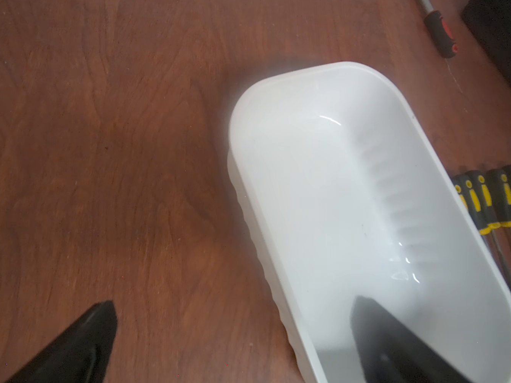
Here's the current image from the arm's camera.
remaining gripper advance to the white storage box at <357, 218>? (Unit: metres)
Around 0.134m forward.

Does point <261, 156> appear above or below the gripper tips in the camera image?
In the camera image, point <261, 156> is above the gripper tips.

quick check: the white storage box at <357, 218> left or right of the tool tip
Right, that's it.

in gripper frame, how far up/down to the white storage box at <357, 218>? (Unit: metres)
Shift 0.071m down.

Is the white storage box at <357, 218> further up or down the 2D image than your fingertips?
In the 2D image, the white storage box at <357, 218> appears further up.

